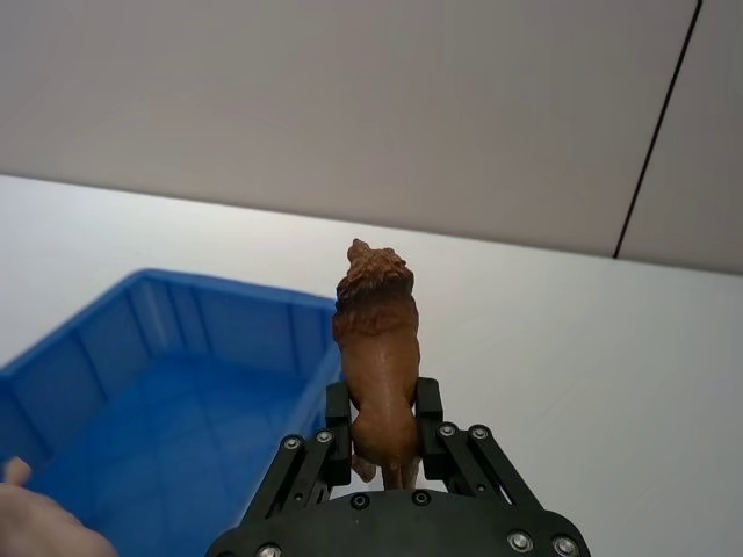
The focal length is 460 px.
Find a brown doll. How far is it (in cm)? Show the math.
Location: (375, 322)
Edge pixels: (343, 365), (418, 361)
Span in the image = √((418 − 343)² + (365 − 361)²) = 75 px
True span ≈ 2.8 cm
Depth = focal length × true span / span in the image = 460 × 2.8 / 75 = 17.2 cm
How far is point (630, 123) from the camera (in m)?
0.43
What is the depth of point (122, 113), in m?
0.58
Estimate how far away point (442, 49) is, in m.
0.44
